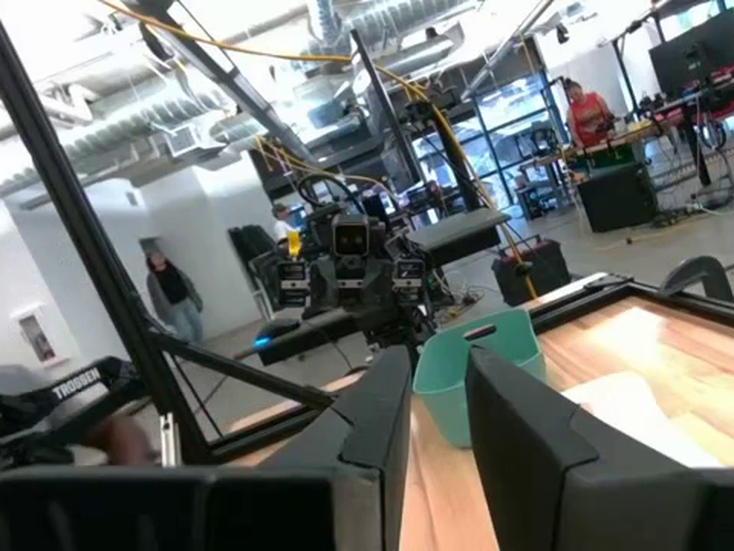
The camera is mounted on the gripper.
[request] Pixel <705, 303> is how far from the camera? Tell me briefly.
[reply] 1.9ft, roughly.
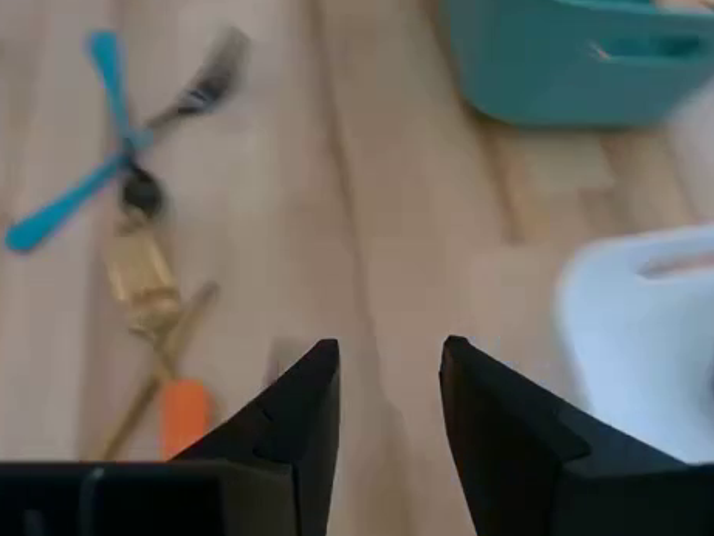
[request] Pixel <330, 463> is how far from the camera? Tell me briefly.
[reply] 0.3ft, roughly.
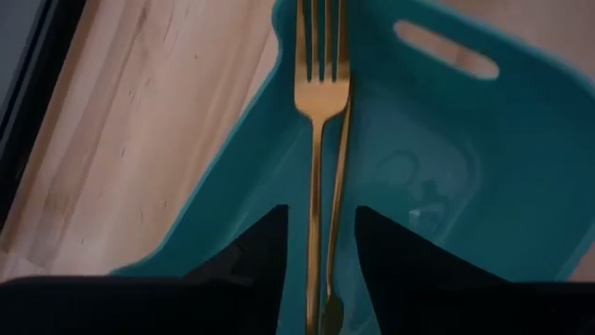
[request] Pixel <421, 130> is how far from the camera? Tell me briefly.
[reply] 0.6ft, roughly.
